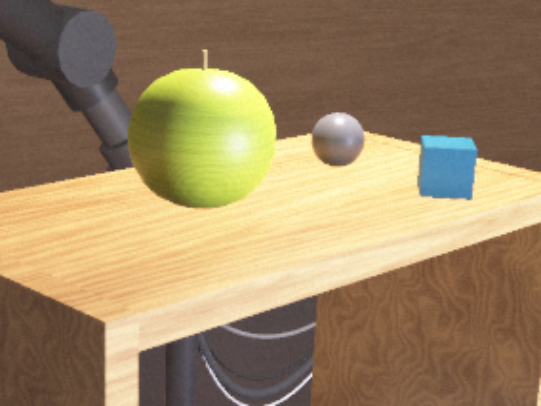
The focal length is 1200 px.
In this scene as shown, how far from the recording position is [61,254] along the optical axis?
1.810 feet

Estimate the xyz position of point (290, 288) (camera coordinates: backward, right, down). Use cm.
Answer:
(-55.0, 0.9, 3.9)

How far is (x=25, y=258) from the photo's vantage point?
544mm

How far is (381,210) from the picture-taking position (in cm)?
64.7

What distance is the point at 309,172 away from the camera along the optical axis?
2.362 ft

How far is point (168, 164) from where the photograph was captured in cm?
60.1

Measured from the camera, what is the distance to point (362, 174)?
721 millimetres

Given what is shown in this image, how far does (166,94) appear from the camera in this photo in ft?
1.987

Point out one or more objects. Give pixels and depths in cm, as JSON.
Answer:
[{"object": "ball", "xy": [338, 140], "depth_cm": 71.7}]

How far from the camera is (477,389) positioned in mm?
780
